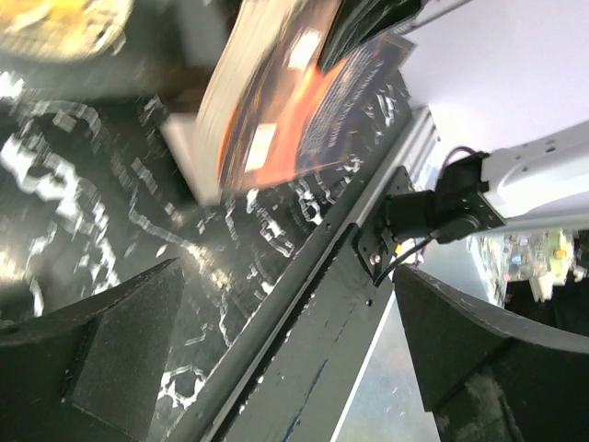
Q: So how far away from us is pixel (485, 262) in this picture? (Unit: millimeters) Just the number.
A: 832
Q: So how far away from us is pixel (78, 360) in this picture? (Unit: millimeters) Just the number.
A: 75
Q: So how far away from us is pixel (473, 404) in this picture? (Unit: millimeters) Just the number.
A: 86
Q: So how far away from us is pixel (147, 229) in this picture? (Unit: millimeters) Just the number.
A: 250
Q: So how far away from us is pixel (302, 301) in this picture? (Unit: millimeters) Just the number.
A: 365
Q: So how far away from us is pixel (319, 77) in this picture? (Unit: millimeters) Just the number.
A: 271
